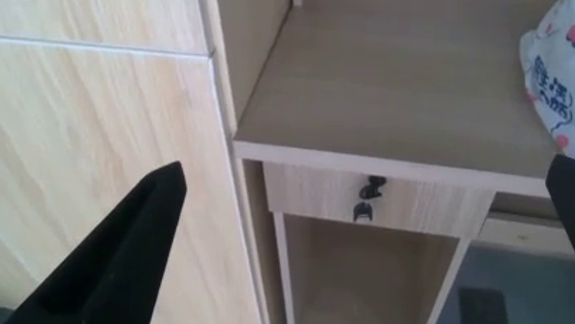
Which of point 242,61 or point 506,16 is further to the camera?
point 506,16

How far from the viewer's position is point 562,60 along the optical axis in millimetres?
496

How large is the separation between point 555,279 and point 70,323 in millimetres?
1239

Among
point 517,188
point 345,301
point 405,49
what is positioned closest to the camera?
point 517,188

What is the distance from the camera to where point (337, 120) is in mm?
556

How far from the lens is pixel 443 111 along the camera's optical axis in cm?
55.8

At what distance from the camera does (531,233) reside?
56.3cm

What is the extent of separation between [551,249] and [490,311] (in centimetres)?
53.0

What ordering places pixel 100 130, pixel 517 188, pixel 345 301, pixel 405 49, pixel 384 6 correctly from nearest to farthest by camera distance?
pixel 517 188 → pixel 100 130 → pixel 405 49 → pixel 384 6 → pixel 345 301

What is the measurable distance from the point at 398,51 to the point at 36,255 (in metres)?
0.681

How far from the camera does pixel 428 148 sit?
51.9cm

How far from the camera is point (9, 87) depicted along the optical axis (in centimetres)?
54.6

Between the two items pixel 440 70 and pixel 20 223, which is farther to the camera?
pixel 20 223

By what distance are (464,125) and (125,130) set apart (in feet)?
1.302

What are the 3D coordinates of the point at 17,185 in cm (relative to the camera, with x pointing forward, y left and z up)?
(67.6, 37.4, -3.5)

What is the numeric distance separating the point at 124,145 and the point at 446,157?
0.378 meters

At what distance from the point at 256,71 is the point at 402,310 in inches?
24.30

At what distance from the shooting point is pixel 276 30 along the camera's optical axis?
66.7 cm

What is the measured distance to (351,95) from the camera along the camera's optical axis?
1.920ft

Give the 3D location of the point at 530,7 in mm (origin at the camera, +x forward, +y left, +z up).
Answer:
(711, -376, 237)

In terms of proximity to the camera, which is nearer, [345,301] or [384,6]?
[384,6]

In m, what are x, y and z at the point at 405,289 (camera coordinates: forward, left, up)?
(0.975, -0.257, -0.279)

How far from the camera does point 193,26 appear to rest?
44.6 centimetres
